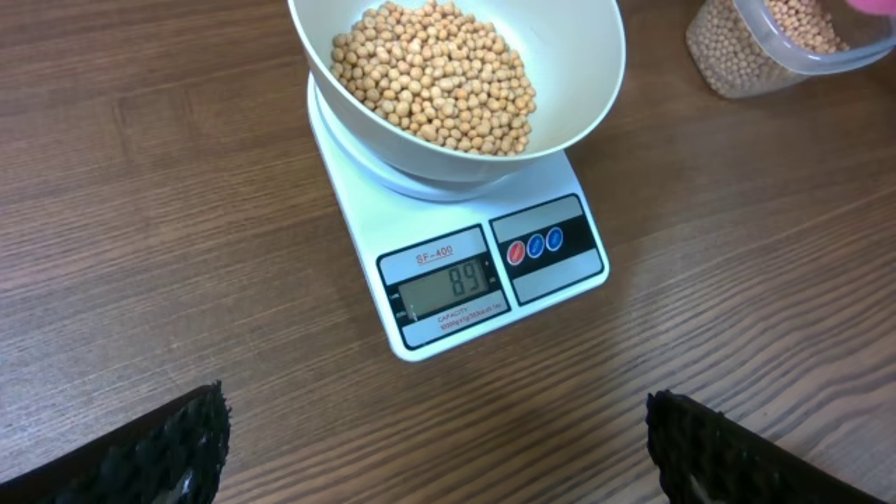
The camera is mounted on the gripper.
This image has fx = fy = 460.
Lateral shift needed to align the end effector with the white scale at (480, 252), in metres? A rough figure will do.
Right by 0.02 m.

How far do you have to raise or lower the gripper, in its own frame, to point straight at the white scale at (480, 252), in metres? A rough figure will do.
Down by 0.05 m.

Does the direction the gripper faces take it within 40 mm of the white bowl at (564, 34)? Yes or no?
No.

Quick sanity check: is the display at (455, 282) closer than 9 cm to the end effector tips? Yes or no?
No.

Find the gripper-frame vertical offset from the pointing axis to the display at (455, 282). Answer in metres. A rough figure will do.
Down by 0.06 m.

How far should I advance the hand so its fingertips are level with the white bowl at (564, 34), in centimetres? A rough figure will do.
22 cm.

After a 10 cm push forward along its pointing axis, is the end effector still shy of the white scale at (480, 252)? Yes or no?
Yes.

